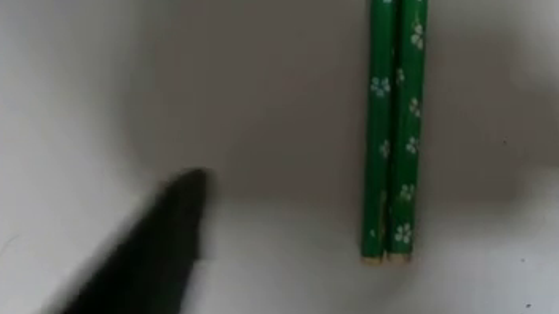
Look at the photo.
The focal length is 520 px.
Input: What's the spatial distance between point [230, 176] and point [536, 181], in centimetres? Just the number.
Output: 8.6
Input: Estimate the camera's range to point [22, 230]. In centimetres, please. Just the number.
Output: 16.2
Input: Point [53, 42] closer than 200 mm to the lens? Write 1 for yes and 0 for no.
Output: 1
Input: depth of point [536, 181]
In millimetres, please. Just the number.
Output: 136
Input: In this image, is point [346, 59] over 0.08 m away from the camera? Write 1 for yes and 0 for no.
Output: 1
